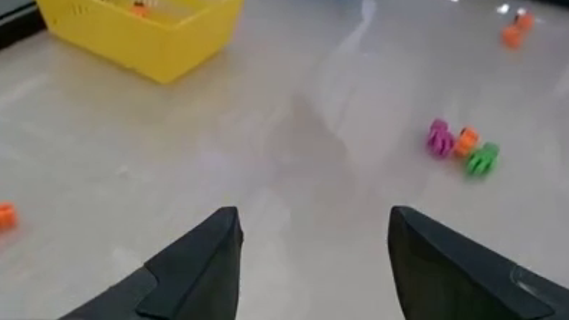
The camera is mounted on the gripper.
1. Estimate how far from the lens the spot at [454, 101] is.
0.425 m
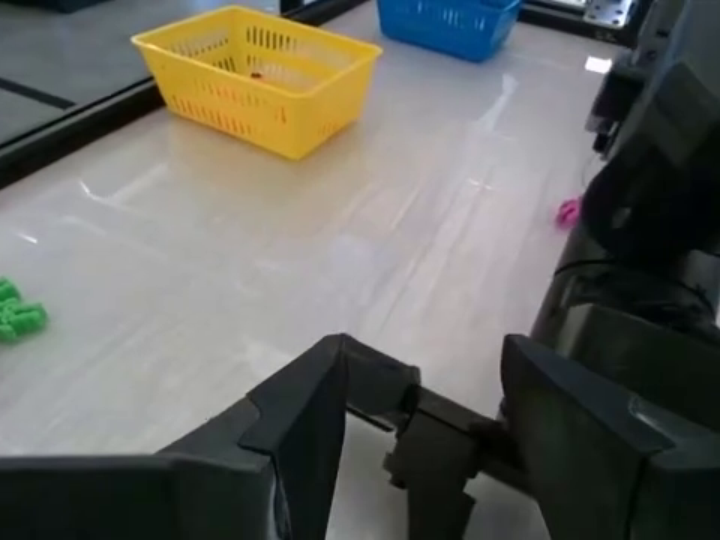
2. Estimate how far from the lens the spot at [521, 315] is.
0.277 m
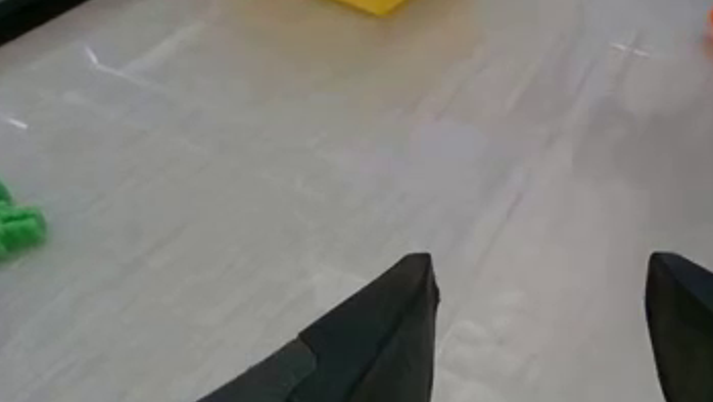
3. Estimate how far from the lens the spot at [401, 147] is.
0.300 m
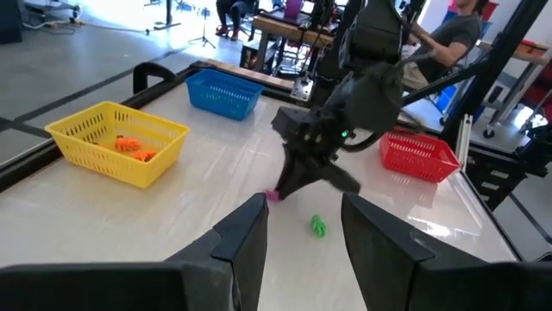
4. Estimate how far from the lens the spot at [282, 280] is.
0.338 m
